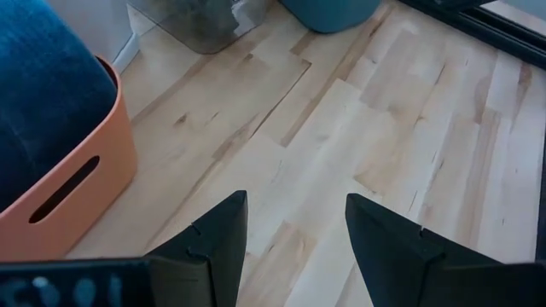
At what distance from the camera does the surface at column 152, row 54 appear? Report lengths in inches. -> 15.4 in.
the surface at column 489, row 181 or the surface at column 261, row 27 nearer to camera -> The surface at column 489, row 181.
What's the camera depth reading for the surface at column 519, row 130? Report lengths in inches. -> 16.5 in.
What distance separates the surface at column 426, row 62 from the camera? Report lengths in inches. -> 18.4 in.
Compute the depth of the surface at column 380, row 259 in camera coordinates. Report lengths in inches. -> 3.1 in.
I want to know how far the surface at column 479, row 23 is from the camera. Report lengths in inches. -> 20.3 in.
